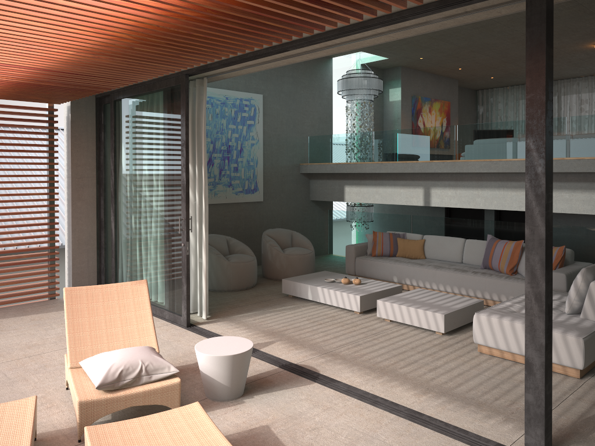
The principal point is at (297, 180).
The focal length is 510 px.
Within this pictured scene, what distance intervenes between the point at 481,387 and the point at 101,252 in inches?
224

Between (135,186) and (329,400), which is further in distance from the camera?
(135,186)

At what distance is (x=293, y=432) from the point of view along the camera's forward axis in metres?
3.55

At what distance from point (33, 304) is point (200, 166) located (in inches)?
125

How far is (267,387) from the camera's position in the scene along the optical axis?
14.1 ft

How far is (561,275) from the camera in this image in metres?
6.08

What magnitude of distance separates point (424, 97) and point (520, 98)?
3.78 m

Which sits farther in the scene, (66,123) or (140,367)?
(66,123)

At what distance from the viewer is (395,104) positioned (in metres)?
12.3

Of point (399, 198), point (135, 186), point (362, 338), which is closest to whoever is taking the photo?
point (362, 338)

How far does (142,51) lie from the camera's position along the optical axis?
13.7 feet

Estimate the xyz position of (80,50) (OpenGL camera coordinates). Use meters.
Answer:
(-1.76, 1.05, -4.16)

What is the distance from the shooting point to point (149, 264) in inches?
259

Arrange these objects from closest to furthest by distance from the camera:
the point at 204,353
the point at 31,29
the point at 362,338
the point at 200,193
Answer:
the point at 31,29 → the point at 204,353 → the point at 362,338 → the point at 200,193

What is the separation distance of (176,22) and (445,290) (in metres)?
5.43

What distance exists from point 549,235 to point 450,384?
5.82ft

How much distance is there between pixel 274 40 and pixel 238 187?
5.85 m

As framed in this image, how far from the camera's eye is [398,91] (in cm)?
1223

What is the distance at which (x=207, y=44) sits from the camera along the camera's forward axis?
394 centimetres

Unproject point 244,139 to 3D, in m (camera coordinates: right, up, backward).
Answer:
(-0.98, 0.76, -9.58)

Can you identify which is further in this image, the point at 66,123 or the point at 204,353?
the point at 66,123

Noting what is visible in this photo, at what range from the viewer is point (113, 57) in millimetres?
4352

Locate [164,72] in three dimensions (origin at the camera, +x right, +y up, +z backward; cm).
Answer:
(-131, 105, -505)
